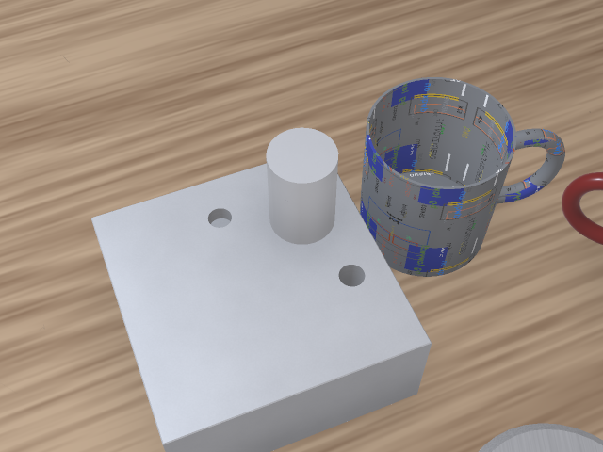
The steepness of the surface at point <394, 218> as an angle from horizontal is 89 deg.
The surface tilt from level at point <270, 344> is 0 deg.
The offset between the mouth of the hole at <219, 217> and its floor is 0.009 metres.
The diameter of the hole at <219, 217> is 0.012 metres.
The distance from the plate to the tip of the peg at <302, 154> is 0.050 metres.
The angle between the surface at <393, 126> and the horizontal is 89 deg.
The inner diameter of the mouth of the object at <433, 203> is 0.075 metres.
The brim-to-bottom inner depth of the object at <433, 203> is 0.080 metres.
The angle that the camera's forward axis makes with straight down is 35 deg.
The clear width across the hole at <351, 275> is 0.013 metres.
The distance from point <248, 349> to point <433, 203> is 0.120 metres.
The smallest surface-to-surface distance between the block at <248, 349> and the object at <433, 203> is 0.014 metres.
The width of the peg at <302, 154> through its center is 0.034 metres.
